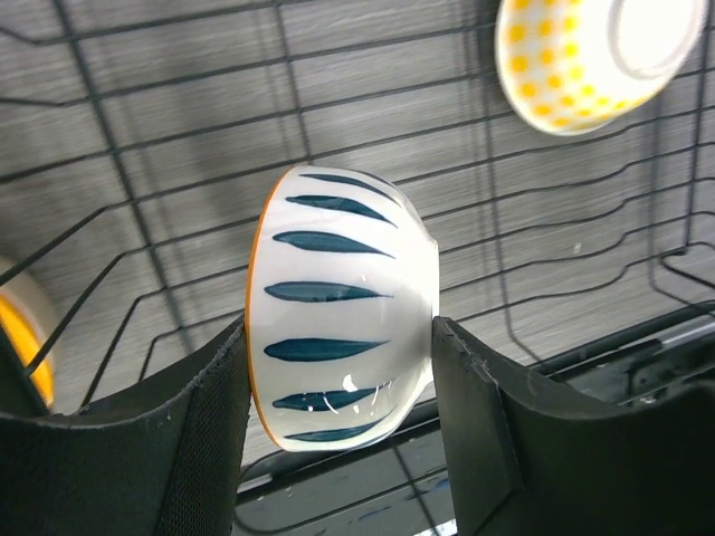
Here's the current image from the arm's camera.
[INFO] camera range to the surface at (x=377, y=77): 10.5 in.
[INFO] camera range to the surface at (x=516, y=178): 12.4 in.
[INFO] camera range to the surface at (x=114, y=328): 10.7 in.
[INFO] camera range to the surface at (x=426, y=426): 14.6 in.
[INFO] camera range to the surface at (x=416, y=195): 11.7 in.
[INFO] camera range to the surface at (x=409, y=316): 5.1 in.
